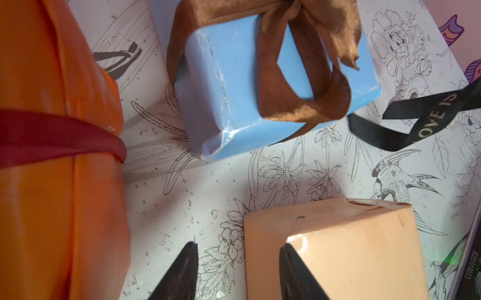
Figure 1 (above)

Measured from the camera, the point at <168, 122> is sixteen centimetres away.
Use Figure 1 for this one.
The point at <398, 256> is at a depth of fifteen centimetres.
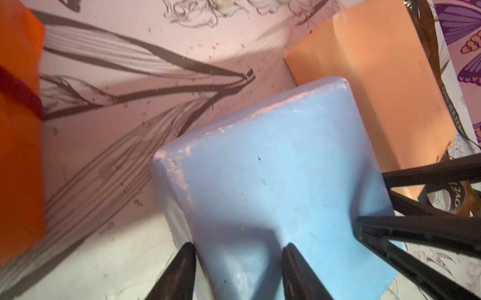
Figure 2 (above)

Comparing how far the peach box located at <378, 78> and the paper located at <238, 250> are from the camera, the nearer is the paper.
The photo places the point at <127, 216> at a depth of fourteen centimetres.
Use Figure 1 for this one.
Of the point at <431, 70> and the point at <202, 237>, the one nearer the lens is the point at <202, 237>.
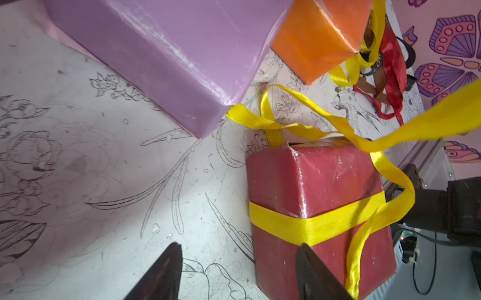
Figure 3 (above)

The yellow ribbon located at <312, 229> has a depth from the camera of sixteen centimetres.
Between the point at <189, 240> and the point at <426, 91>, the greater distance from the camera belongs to the point at <426, 91>.
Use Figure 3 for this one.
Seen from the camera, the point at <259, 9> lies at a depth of fifteen centimetres.
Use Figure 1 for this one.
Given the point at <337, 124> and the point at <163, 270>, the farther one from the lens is the point at <337, 124>.
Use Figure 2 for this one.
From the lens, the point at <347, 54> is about sixteen centimetres away.
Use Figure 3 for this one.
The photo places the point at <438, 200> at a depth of thirty centimetres.
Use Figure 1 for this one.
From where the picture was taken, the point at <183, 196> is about sixteen centimetres away.
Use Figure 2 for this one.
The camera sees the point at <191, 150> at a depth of eight centimetres.
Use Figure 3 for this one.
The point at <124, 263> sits sixteen centimetres from the camera.
